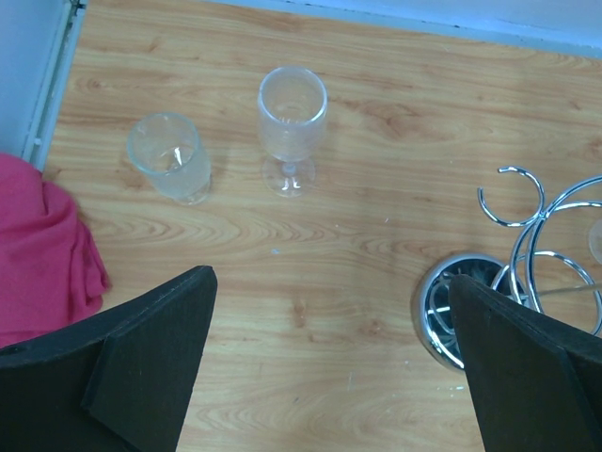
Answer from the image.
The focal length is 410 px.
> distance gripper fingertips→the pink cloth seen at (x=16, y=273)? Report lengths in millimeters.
Around 411 mm, I'd say.
